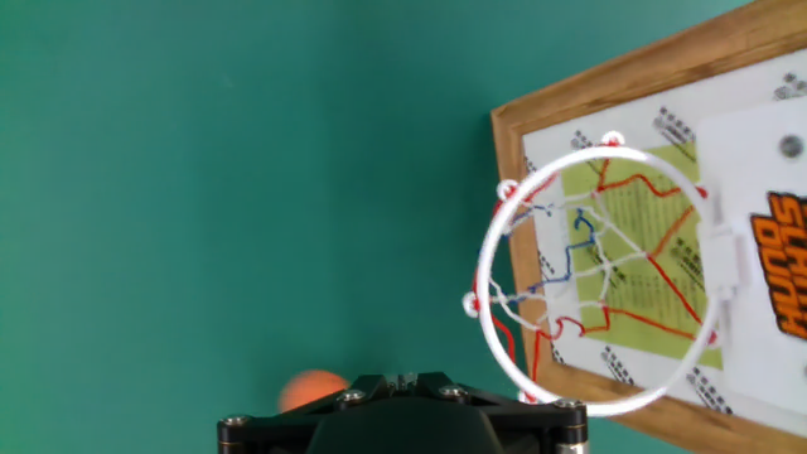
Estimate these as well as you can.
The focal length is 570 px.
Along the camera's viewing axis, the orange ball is 533 mm out.
